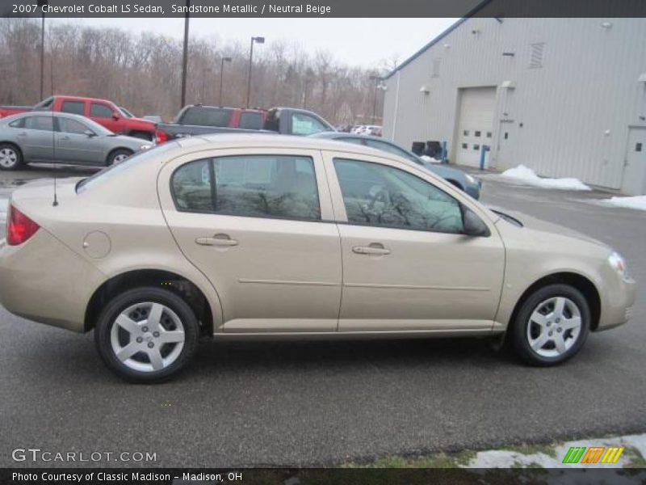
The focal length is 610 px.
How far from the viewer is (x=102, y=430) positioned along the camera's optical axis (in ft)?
11.1

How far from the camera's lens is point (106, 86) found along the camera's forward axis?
5694 cm

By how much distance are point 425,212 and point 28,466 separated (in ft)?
9.52

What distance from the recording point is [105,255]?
3795 mm

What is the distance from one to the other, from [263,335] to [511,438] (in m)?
1.68

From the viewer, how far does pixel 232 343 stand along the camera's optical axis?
489cm

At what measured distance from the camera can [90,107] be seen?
18797mm

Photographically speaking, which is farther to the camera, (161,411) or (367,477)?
(161,411)

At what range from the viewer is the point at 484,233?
14.3ft

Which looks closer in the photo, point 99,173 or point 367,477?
point 367,477

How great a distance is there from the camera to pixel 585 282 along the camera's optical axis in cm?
464

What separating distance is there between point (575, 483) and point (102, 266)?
2960 millimetres

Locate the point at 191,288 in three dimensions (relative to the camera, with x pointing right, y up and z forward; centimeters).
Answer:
(-88, -31, 407)

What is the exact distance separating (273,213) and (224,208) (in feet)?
1.06

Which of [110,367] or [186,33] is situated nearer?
[110,367]

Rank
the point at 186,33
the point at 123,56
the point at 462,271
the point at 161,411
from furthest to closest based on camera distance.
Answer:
the point at 123,56
the point at 186,33
the point at 462,271
the point at 161,411

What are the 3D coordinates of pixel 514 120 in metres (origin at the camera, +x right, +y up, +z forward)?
(8.77, 5.59, 27.89)

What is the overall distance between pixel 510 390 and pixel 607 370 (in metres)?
1.00

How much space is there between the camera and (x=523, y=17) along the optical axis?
89.5 ft

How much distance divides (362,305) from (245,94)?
70635mm

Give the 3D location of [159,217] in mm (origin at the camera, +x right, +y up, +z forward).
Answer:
(-1039, 156, 3875)

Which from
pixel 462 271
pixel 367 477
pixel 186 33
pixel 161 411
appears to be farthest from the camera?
pixel 186 33

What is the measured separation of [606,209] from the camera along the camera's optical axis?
55.7 ft
